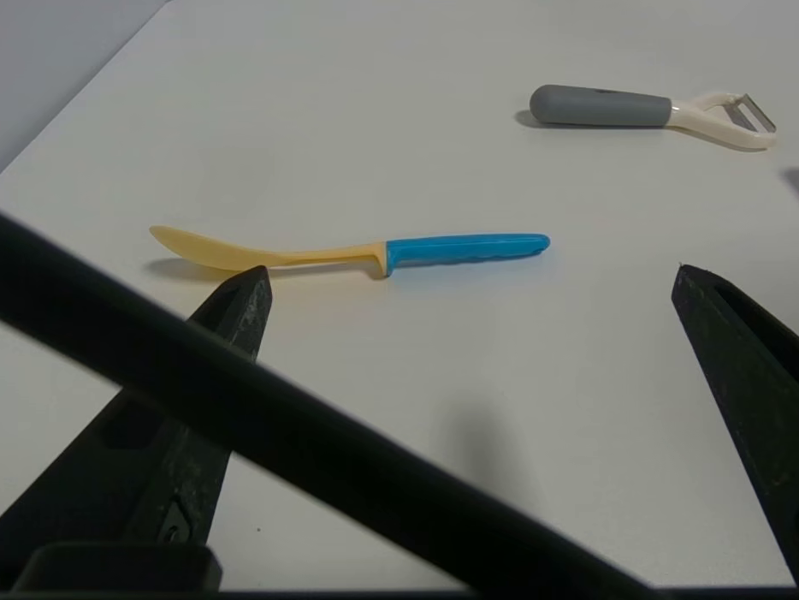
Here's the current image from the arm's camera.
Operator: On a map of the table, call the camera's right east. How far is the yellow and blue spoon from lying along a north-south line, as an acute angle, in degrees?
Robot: 87°
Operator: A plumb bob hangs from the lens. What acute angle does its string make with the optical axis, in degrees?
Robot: 44°
